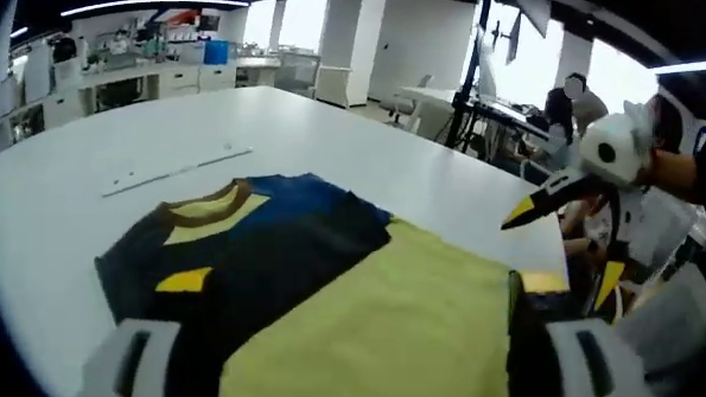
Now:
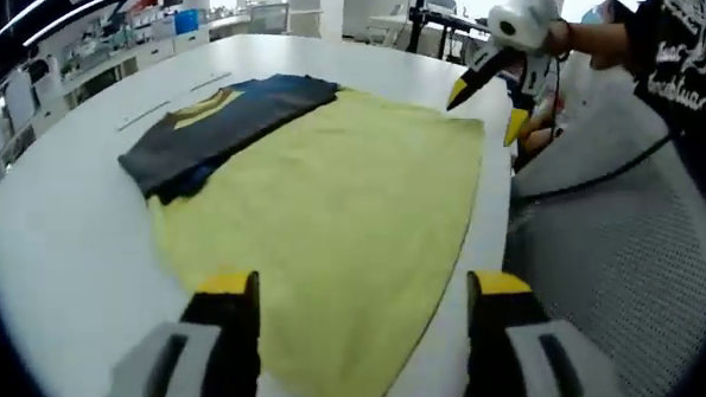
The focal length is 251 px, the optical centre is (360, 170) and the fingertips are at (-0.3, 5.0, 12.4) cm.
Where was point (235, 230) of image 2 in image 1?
out of view
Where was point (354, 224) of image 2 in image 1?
out of view
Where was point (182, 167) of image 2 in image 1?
[180, 336]
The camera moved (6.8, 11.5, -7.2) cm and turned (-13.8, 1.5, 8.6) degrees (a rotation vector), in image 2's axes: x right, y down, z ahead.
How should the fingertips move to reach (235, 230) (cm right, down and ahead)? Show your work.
In image 1: out of view, so can't triangulate
Depth ≈ 17.4 cm
Right of the camera ≈ -9.7 cm
Down from the camera ≈ 4.7 cm
From the fingertips = (right, down, depth) - fingertips = (-9.7, 4.7, 17.4) - (-0.3, 5.0, 12.4) = (-9.4, -0.3, 5.0) cm
Would the fingertips close on that exact spot? no
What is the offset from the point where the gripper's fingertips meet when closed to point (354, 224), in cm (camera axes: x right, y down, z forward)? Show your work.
In image 1: out of view, so can't triangulate
Depth ≈ 19.1 cm
Right of the camera = (x - centre x) * depth / focal length = (354 - 360) * 19.1 / 251 = -0.5 cm
Down from the camera = (y - centre y) * depth / focal length = (224 - 170) * 19.1 / 251 = 4.1 cm
From the fingertips = (right, down, depth) - fingertips = (-0.5, 4.1, 19.1) - (-0.3, 5.0, 12.4) = (-0.2, -0.9, 6.7) cm
Would the fingertips close on that exact spot? no
